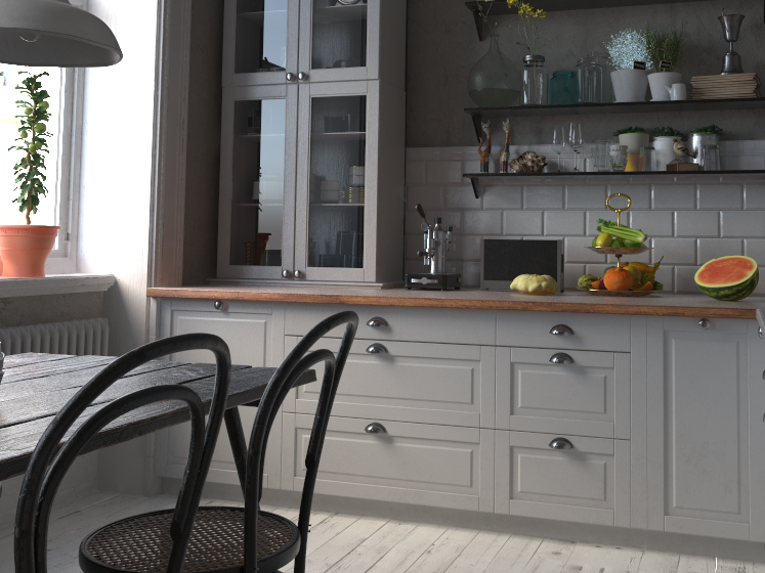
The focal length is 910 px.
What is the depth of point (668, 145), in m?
3.881
